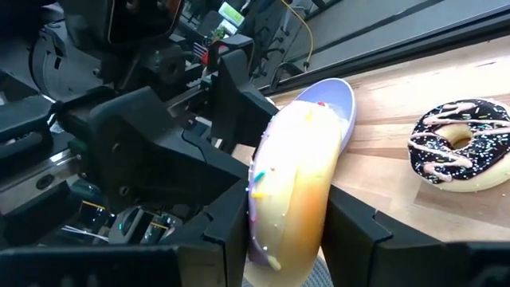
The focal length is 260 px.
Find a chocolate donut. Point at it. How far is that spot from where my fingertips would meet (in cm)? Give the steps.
Where the fingertips would meet: pixel (284, 189), depth ≈ 10.9 cm
Chocolate donut: pixel (468, 168), depth ≈ 19.2 cm
Ahead = object depth - fingertip depth = 19.2 - 10.9 = 8.3 cm
Right of the fingertips ≈ 14.5 cm
Down from the fingertips ≈ -0.1 cm
Straight-line distance = √(ahead² + right² + down²) = √(8.3² + 14.5² + (-0.1)²) = 16.7 cm
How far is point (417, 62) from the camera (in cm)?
32.4
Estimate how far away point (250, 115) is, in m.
0.160
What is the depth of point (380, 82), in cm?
36.1
